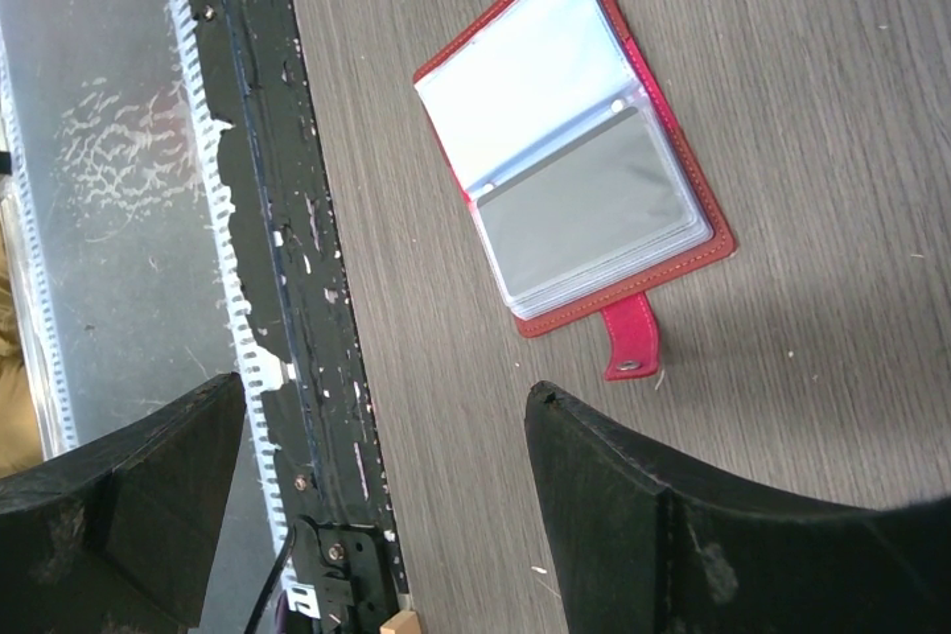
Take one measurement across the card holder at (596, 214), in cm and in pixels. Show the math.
Real span: about 9.8 cm
Opposite edges: (479, 233), (682, 134)
Span in the image = sqrt((682 - 479)^2 + (233 - 134)^2) = 226 px
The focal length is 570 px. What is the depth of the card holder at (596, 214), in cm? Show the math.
Depth = focal length * real span / span in the image = 570 * 9.8 / 226 = 24.7 cm
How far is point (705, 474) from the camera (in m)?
0.085
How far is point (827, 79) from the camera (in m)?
0.207
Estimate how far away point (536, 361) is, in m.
0.292
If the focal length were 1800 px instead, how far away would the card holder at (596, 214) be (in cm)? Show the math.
Depth = focal length * real span / span in the image = 1800 * 9.8 / 226 = 78.1 cm
